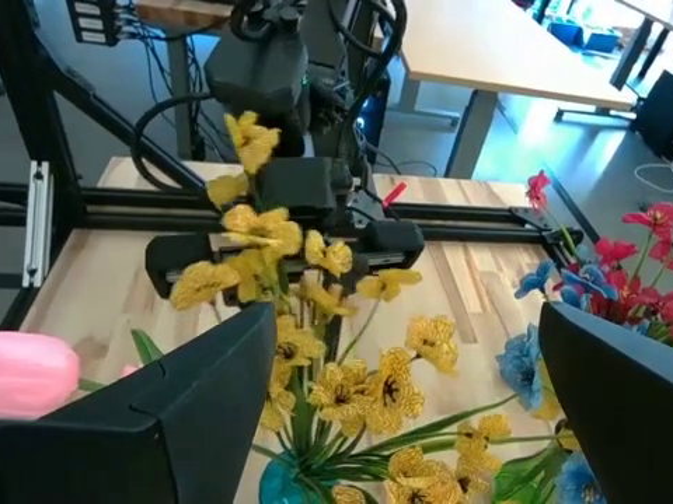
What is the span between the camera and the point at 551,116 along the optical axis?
10.978 ft

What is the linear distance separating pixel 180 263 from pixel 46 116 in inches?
15.61

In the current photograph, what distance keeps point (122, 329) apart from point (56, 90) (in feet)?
0.920

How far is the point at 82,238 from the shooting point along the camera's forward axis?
0.647 meters

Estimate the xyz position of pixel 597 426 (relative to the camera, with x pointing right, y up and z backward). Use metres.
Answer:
(0.049, -0.033, -0.081)

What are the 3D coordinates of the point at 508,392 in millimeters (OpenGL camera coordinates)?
(207, -170, -530)

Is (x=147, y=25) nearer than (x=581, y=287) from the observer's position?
No

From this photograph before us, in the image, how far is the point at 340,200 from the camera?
0.278 metres

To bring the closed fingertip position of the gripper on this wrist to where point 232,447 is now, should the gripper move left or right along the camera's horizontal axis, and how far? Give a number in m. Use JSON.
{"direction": "left", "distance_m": 0.038}

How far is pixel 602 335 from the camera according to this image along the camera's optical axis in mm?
80

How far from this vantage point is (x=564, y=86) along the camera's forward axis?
1.394 metres

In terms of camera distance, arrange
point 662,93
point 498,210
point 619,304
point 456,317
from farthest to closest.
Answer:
1. point 662,93
2. point 498,210
3. point 456,317
4. point 619,304

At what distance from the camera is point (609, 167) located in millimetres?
2850

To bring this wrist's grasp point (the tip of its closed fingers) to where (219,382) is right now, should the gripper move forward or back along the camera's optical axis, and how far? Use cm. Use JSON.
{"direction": "back", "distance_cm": 3.2}

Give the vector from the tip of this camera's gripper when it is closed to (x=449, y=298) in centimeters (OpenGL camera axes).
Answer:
(14.2, -4.9, -52.9)

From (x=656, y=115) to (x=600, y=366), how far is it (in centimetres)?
388.4

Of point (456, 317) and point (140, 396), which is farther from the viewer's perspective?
point (456, 317)

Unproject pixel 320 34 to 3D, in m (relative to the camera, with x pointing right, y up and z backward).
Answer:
(-0.012, 0.178, -0.370)

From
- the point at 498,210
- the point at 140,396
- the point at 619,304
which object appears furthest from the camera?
the point at 498,210

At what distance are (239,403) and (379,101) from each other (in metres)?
2.217

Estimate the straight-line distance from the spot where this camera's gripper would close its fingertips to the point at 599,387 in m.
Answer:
0.041

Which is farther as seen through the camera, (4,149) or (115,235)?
(4,149)

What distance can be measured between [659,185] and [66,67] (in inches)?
128.19

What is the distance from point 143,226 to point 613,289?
1.967 ft

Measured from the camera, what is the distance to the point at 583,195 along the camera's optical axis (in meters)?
2.541

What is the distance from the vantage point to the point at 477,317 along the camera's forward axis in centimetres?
61.5

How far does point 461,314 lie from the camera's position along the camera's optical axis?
0.617 m
